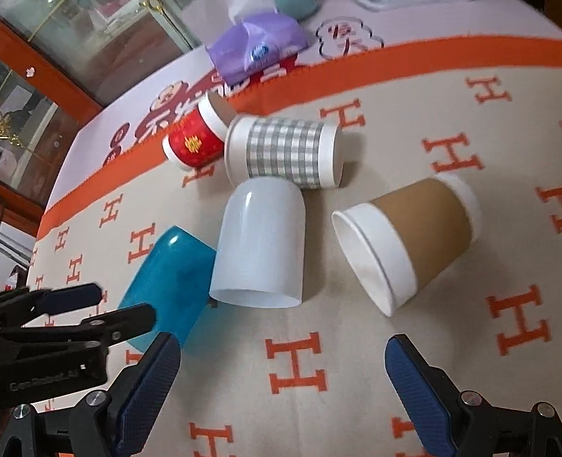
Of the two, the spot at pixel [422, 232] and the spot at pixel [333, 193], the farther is the spot at pixel [333, 193].
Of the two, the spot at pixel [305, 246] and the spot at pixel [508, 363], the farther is the spot at pixel [305, 246].
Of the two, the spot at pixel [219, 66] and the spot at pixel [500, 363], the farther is the spot at pixel [219, 66].
